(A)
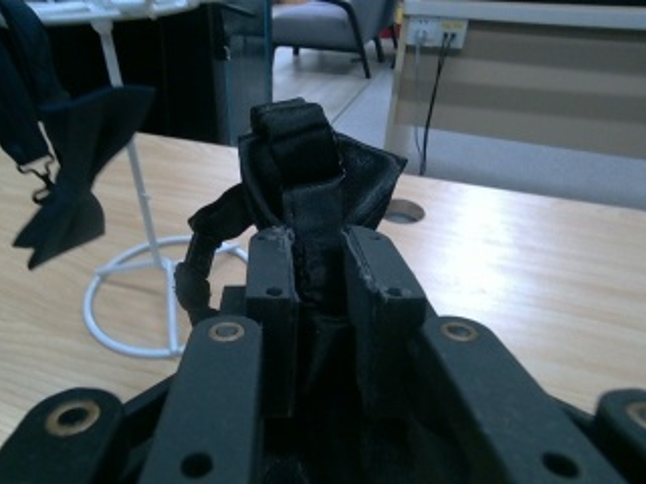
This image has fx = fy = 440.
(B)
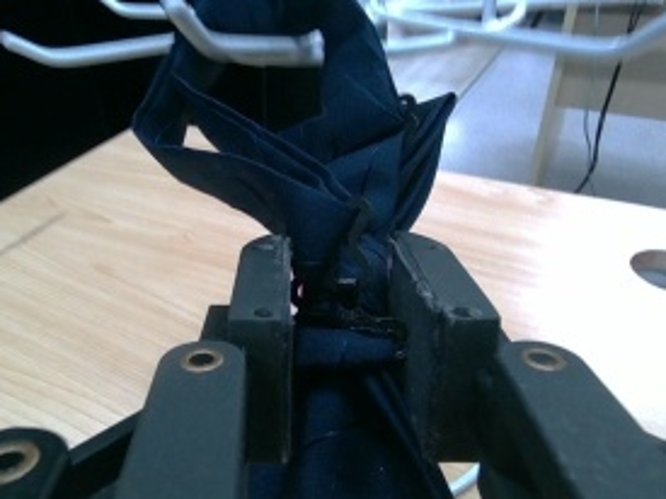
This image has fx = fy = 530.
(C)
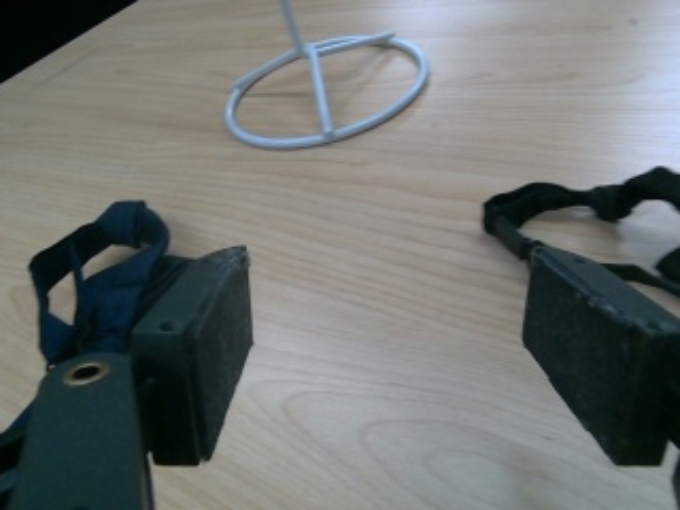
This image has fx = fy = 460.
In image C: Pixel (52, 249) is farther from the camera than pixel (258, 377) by 3.7 cm.
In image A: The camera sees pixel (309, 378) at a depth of 8.9 cm.
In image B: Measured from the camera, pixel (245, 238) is 41.9 cm away.
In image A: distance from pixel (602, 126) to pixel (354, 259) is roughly 159.8 cm
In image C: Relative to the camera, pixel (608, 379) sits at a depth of 7.2 cm.
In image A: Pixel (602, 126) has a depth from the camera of 140.6 cm.
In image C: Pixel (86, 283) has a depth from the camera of 20.1 cm.
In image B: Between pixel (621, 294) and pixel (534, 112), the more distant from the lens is pixel (534, 112).
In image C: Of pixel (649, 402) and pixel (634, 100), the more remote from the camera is pixel (634, 100).
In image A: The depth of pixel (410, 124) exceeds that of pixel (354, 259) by 146.2 cm.
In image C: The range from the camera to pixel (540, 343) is 9.5 cm.
